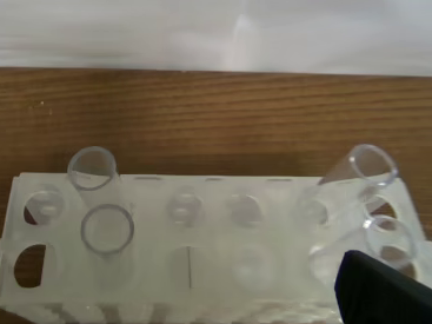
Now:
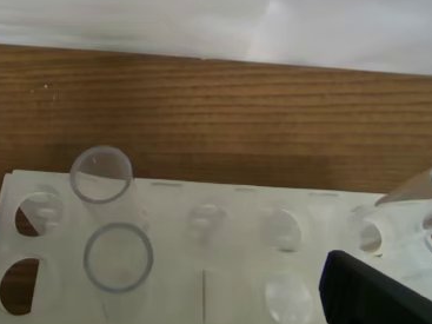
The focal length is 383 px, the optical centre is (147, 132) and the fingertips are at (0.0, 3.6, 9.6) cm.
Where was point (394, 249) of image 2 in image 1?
[337, 219]
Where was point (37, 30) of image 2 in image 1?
[32, 53]
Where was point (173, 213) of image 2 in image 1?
[155, 202]
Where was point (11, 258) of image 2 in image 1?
[22, 244]
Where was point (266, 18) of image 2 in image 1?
[236, 33]
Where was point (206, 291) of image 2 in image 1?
[190, 264]
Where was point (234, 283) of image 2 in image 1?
[208, 255]
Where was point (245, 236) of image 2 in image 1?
[216, 217]
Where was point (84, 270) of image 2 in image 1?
[81, 242]
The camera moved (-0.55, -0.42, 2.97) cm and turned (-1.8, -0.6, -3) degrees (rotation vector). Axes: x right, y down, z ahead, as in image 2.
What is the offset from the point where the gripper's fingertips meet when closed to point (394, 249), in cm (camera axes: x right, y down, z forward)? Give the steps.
Match in image 1: (337, 219)
Lens distortion: small
With the camera's turn undone = (337, 219) rotated by (1.8, 0.6, 3) degrees = (336, 217)
Parallax in x = 336 − 394 = -58 px
Pixels from centre = 336 − 147 = 189 px
Depth = (focal length × move right − pixels from centre × move ahead) / parallax = (383 × (-0.55) − 189 × 2.97) / (-58) = (-210.65 − 561.33) / (-58) = -771.98 / (-58) = 13.3 cm
Right of the camera = (x − centre x) × depth / focal length = (394 − 147) × 13.3 / 383 = 8.6 cm
Down from the camera = (y − centre y) × depth / focal length = (249 − 132) × 13.3 / 383 = 4.1 cm
From the fingertips = (right, down, depth) − fingertips = (8.6, 4.1, 13.3) − (0.0, 3.6, 9.6) = (8.6, 0.5, 3.7) cm
Between the fingers? no
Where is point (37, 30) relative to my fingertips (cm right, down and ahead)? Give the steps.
Match in image 1: (32, 53)
Lens distortion: small
With the camera's turn undone = (32, 53) rotated by (1.8, 0.6, 3) degrees = (40, 35)
Parallax in y = 35 − 30 = 5 px, too small to triangulate
Estimated depth ≈ 28.1 cm
Right of the camera ≈ -8.2 cm
Down from the camera ≈ -7.6 cm
From the fingertips = (right, down, depth) − fingertips = (-8.2, -7.6, 28.1) − (0.0, 3.6, 9.6) = (-8.2, -11.2, 18.5) cm
Between the fingers? no
